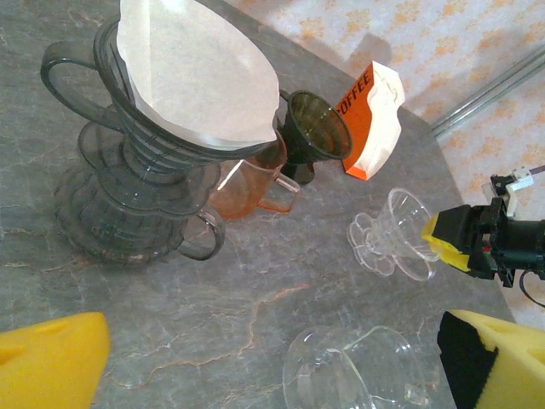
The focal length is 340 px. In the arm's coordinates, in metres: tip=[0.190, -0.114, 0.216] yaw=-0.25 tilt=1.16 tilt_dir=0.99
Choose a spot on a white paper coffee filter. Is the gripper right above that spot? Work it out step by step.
White paper coffee filter: pixel (200, 72)
Spot straight below the gripper: (103, 391)
Offset right in the image ~ -0.026 m, after correcting for the viewing angle (in raw pixels, the point is right of the landing spot)
Offset up in the image ~ 0.130 m
Image right, in the arm's axes = (cos(yaw), sin(yaw)) = (cos(-0.25), sin(-0.25)) = (0.969, -0.247)
Image up, in the arm's axes = (-sin(yaw), cos(yaw)) = (0.247, 0.969)
Move = offset right * image right + offset up * image up = -0.026 * (0.969, -0.247) + 0.130 * (0.247, 0.969) = (0.007, 0.132) m
Goal = tip + move = (0.190, -0.114) + (0.007, 0.132) = (0.197, 0.018) m
Distance to move = sqrt(0.007**2 + 0.132**2) = 0.132 m
Lined up (within 0.02 m)? 0.132 >= 0.02, so no
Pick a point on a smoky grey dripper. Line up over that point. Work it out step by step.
Smoky grey dripper: pixel (128, 196)
Spot straight below the gripper: (103, 391)
Offset right in the image ~ -0.032 m, after correcting for the viewing angle (in raw pixels, the point is right of the landing spot)
Offset up in the image ~ 0.101 m
Image right, in the arm's axes = (cos(yaw), sin(yaw)) = (cos(-0.25), sin(-0.25)) = (0.969, -0.247)
Image up, in the arm's axes = (-sin(yaw), cos(yaw)) = (0.247, 0.969)
Move = offset right * image right + offset up * image up = -0.032 * (0.969, -0.247) + 0.101 * (0.247, 0.969) = (-0.006, 0.106) m
Goal = tip + move = (0.190, -0.114) + (-0.006, 0.106) = (0.184, -0.008) m
Distance to move = sqrt((-0.006)**2 + 0.106**2) = 0.106 m
Lined up before moving (within 0.02 m)? 0.106 >= 0.02, so no
